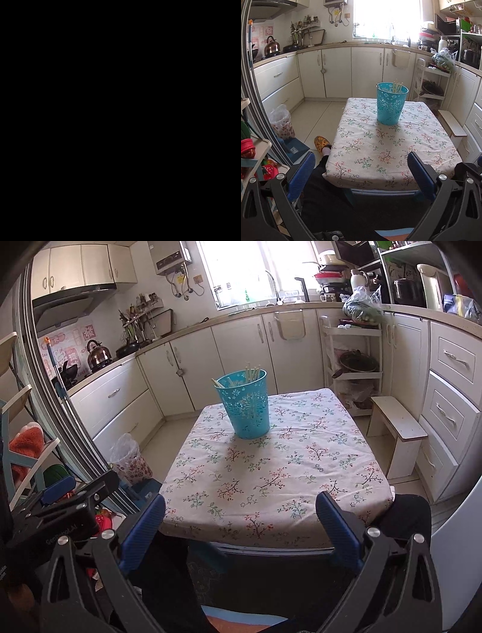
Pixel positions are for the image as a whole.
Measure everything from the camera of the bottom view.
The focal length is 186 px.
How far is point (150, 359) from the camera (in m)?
1.34
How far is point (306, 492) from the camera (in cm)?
32.1
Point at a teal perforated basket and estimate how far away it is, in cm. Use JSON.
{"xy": [245, 403], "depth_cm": 42.9}
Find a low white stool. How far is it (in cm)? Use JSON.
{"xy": [397, 434], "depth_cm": 57.9}
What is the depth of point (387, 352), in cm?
73.3
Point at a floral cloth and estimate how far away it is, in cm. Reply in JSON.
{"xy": [271, 470], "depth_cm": 39.4}
